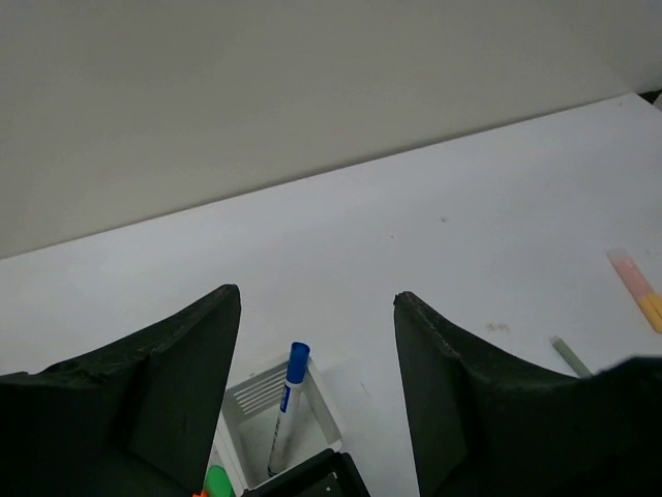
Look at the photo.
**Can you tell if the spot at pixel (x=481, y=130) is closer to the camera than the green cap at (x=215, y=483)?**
Nope

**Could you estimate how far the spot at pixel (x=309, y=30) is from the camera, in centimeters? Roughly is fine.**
44

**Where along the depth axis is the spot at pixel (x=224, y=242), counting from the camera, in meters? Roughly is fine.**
0.53

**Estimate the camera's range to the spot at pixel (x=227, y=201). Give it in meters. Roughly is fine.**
0.58

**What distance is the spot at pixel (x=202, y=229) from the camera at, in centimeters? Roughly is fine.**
55

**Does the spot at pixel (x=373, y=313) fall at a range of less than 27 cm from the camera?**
Nope

